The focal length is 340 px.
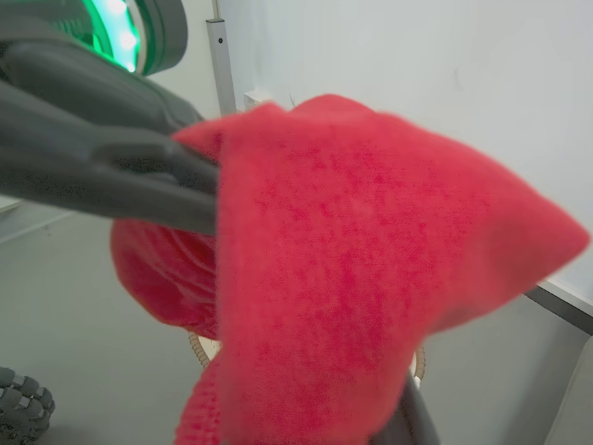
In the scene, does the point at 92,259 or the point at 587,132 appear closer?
the point at 587,132

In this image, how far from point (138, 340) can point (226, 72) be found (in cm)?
77.9

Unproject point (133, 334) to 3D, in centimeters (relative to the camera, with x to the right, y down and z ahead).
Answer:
(-24.2, 16.7, 51.3)

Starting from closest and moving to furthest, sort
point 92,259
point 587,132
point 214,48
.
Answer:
point 587,132 < point 92,259 < point 214,48

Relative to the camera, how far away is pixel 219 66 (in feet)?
3.230

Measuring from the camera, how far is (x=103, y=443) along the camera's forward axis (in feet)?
1.319

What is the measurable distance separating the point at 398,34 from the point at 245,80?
61.4 centimetres

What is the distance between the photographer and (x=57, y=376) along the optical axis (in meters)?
0.468

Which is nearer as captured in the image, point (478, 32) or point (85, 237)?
point (478, 32)

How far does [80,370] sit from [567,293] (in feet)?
2.750

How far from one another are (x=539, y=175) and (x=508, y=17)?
0.264 meters

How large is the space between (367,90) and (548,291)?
23.19 inches

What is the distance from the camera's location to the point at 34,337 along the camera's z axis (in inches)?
20.30

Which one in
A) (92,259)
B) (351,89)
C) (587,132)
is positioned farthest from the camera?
(351,89)

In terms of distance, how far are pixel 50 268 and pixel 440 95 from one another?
0.786m

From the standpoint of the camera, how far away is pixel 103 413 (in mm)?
429

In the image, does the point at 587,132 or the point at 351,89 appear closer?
the point at 587,132

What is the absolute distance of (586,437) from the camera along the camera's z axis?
0.266m

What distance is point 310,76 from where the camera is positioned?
35.42 inches

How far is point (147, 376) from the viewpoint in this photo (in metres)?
0.463

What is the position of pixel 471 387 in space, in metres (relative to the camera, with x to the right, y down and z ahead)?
(0.302, 0.287, 0.521)

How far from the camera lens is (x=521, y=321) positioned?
2.010 ft

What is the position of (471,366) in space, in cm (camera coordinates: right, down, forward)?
(31.6, 26.2, 55.0)
